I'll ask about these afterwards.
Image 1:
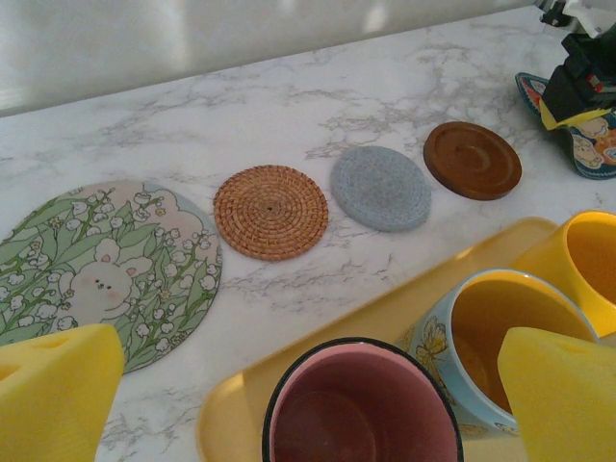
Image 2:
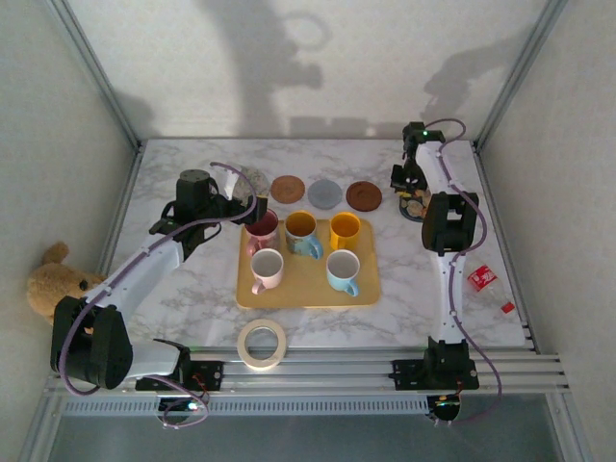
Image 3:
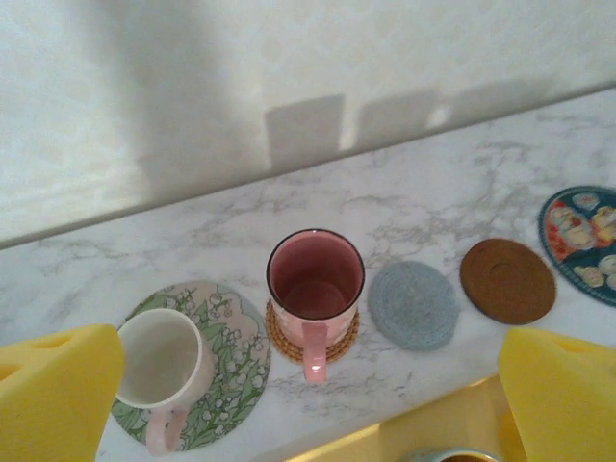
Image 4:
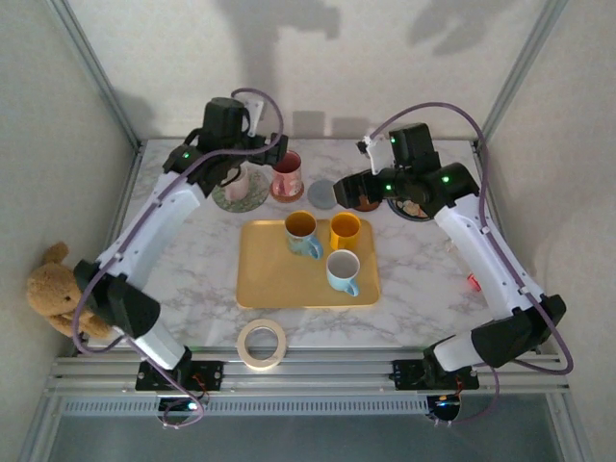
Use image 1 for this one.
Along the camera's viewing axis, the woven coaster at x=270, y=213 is 14 inches out.
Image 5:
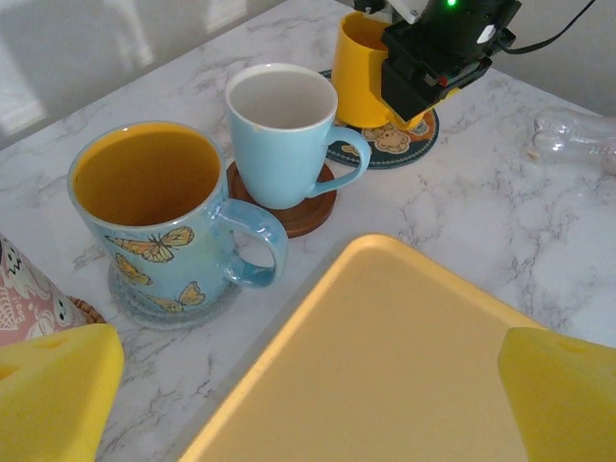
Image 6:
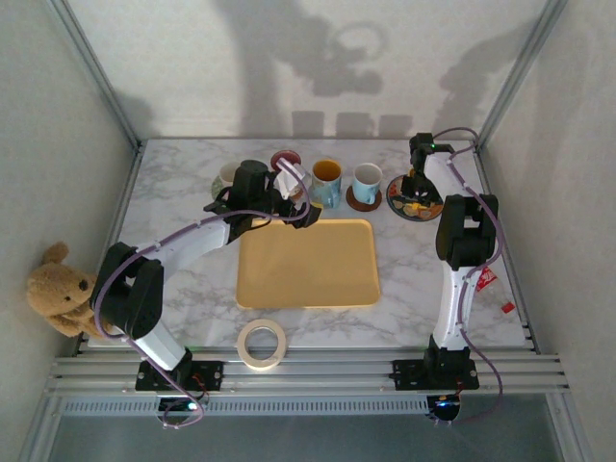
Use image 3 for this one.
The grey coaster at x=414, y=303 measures 4 inches across.
